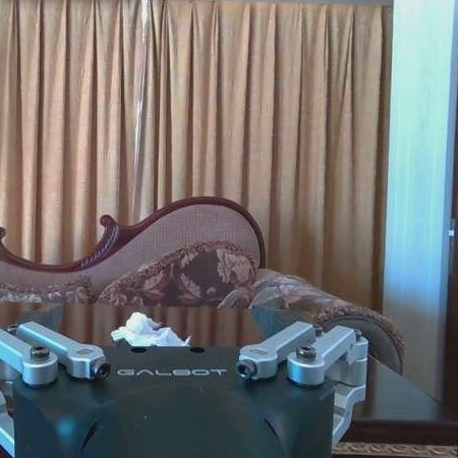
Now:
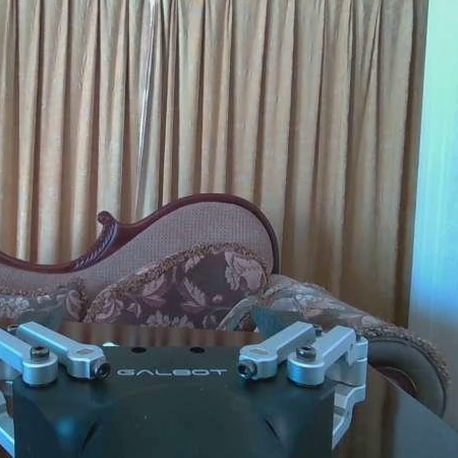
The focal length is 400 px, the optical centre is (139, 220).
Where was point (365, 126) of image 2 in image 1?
[342, 132]
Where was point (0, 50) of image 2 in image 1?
[3, 66]
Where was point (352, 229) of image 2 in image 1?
[332, 226]
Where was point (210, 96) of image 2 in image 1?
[199, 106]
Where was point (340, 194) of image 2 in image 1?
[320, 195]
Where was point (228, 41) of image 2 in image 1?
[215, 55]
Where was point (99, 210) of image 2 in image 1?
[99, 213]
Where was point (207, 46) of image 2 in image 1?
[195, 60]
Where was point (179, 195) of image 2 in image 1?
[173, 199]
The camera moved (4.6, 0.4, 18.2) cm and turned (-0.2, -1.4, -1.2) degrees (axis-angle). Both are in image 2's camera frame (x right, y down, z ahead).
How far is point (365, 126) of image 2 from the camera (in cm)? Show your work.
In image 1: (342, 132)
Lens distortion: small
Corrected for the turn = (342, 132) rotated by (0.2, 1.4, 1.2) degrees = (356, 134)
Disparity in x = 356 - 365 = -9 px, too small to triangulate
Estimated depth ~ 234.7 cm
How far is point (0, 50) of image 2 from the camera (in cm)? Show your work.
In image 1: (3, 66)
Lens distortion: small
Corrected for the turn = (3, 66) rotated by (0.2, 1.4, 1.2) degrees = (17, 63)
Disparity in x = 17 - 0 = 17 px
Pixels from centre = 17 - 139 = -122 px
Depth = (focal length * move right - pixels from centre * move ahead) / disparity = (400 * 4.6 - (-122) * 18.2) / 17 = (1840 - (-2220.4)) / 17 = 4060.4 / 17 = 238.8 cm
